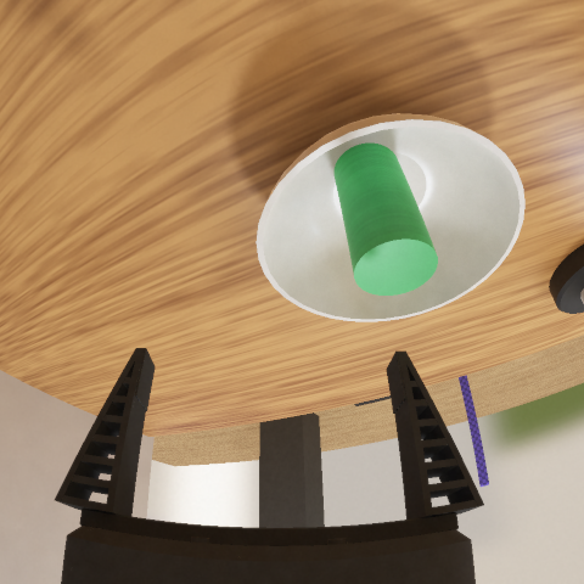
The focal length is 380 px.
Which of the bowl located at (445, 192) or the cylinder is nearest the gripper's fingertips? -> cylinder
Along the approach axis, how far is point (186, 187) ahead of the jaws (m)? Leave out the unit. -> 0.105
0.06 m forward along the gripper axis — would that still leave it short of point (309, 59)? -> yes
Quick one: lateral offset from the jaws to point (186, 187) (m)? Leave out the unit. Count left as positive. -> +0.048
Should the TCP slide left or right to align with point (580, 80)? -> right
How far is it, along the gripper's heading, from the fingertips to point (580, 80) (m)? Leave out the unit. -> 0.103
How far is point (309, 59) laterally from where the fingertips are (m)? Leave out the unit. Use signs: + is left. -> -0.016
